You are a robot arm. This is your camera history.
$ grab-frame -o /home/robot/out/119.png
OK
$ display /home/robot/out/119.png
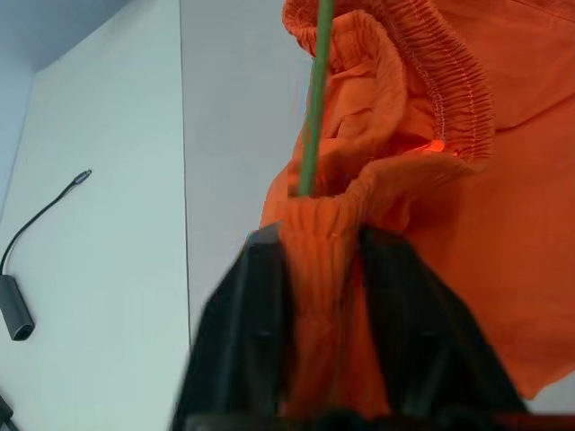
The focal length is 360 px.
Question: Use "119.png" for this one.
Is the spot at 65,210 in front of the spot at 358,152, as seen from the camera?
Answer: no

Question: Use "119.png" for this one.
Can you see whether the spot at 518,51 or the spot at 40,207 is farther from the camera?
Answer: the spot at 40,207

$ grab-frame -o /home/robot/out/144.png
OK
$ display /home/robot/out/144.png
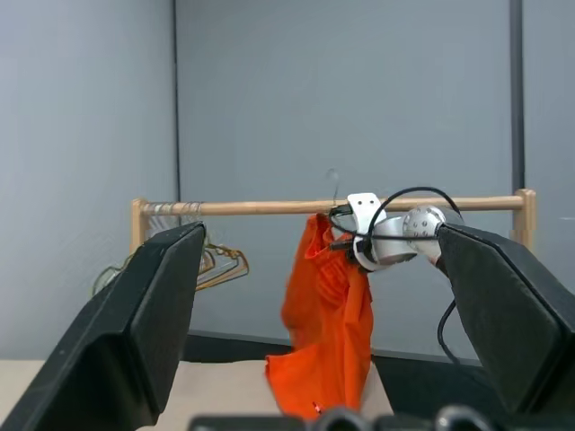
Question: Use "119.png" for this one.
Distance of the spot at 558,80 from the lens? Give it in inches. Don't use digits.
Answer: eight inches

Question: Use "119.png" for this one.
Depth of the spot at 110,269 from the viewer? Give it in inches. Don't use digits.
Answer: fifteen inches

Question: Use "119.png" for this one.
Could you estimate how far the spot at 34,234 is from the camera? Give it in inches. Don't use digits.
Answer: nineteen inches

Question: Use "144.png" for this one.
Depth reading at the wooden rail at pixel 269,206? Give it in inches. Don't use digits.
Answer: twenty-seven inches

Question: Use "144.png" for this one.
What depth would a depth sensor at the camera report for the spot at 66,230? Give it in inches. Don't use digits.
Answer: thirty-six inches

